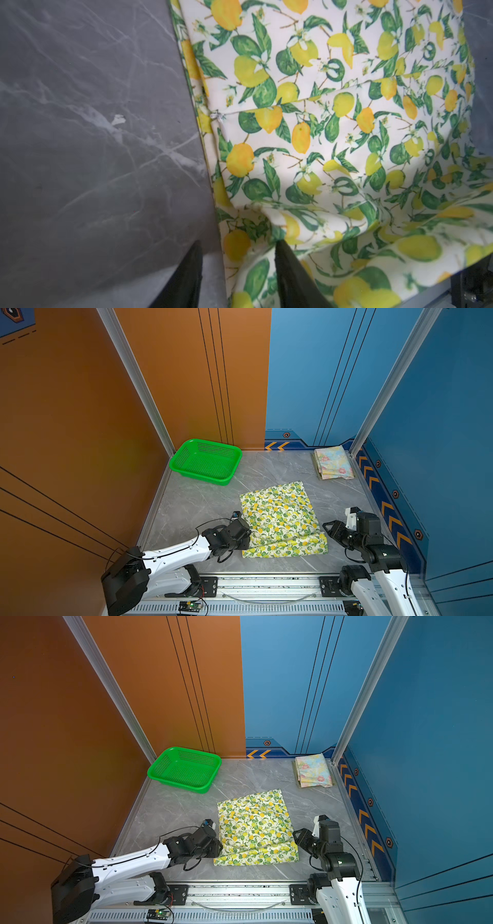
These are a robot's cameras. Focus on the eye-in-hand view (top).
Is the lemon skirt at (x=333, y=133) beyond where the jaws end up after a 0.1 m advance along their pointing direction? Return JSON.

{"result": false}

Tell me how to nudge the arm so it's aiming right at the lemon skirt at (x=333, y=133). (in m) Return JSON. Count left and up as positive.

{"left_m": -0.081, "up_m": 0.034}

